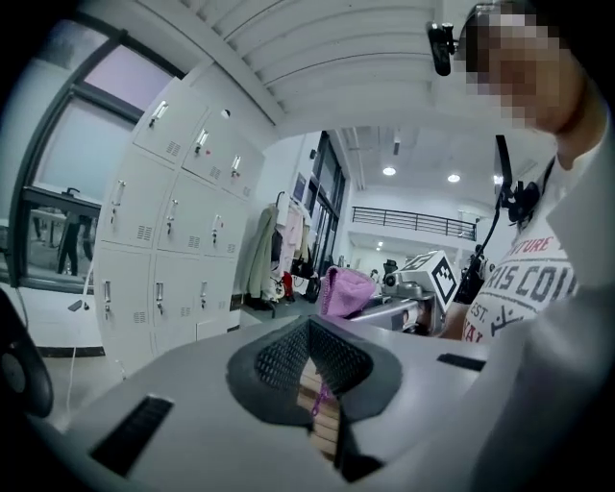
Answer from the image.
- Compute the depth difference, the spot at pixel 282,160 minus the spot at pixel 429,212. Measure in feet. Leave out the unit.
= -10.3
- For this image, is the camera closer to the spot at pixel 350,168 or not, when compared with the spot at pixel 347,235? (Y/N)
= Y
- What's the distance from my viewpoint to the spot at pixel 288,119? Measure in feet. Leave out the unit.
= 5.1
